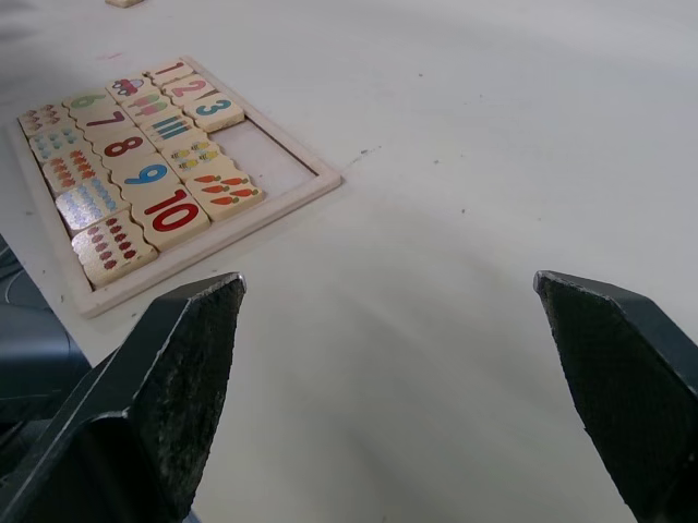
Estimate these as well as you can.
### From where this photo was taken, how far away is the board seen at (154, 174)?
8.6 in from the camera.

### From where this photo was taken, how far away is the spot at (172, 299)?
3.0 in from the camera.

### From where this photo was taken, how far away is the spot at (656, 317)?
2.8 in from the camera.

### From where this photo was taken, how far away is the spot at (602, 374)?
3.0 in from the camera.

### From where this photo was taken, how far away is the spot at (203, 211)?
7.7 in from the camera.

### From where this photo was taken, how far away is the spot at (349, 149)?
8.9 in from the camera.

